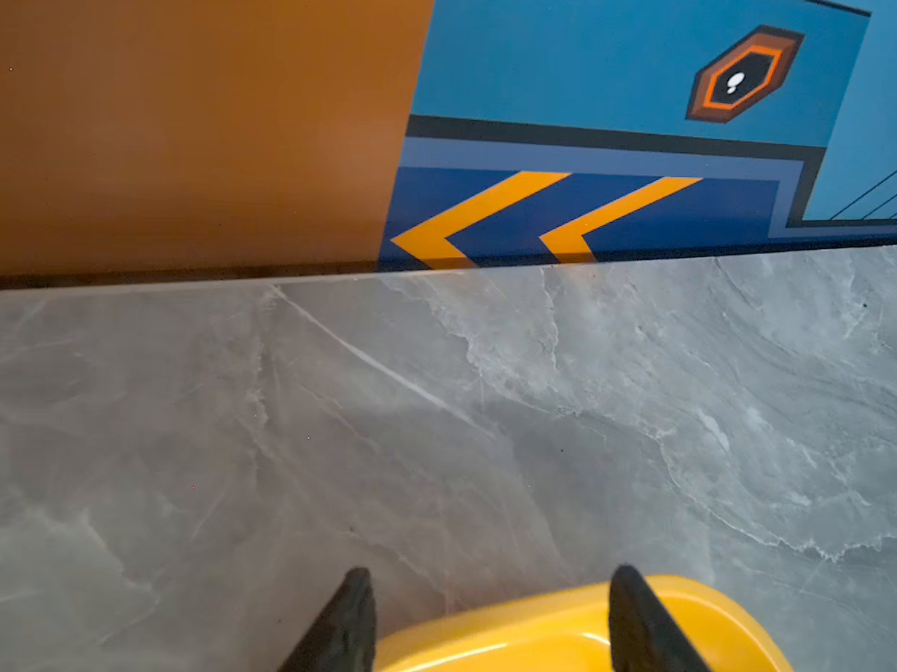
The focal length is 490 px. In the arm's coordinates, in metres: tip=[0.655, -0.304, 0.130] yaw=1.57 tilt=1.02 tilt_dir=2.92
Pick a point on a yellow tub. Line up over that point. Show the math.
Yellow tub: at (720, 599)
Where the gripper would land: (394, 607)
Gap right in the picture ≈ 0.089 m
Gap up in the picture ≈ 0.000 m
Picture right, in the arm's axes = (cos(yaw), sin(yaw)) = (cos(1.57), sin(1.57)) = (0.001, 1.000)
Picture up, in the arm's axes = (-sin(yaw), cos(yaw)) = (-1.000, 0.001)
Move = gap right × picture right + gap up × picture up = 0.089 × (0.001, 1.000) + 0.000 × (-1.000, 0.001) = (0.000, 0.089) m
Goal = tip + move = (0.655, -0.304) + (0.000, 0.089) = (0.655, -0.215) m
Length of the move = √(0.000² + 0.089²) = 0.089 m
Already lined up (within 0.02 m)? 0.089 ≥ 0.02, so no
